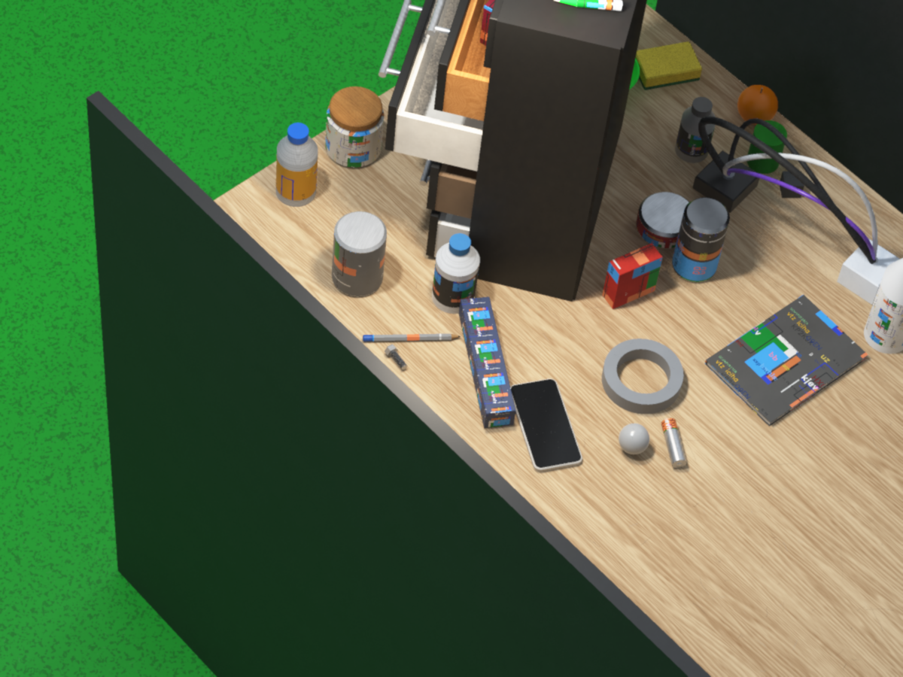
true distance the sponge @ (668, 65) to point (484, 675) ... 3 ft.
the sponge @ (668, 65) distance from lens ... 13 ft.
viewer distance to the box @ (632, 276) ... 12 ft.
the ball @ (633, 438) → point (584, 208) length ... 1 ft.
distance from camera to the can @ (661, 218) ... 12 ft.
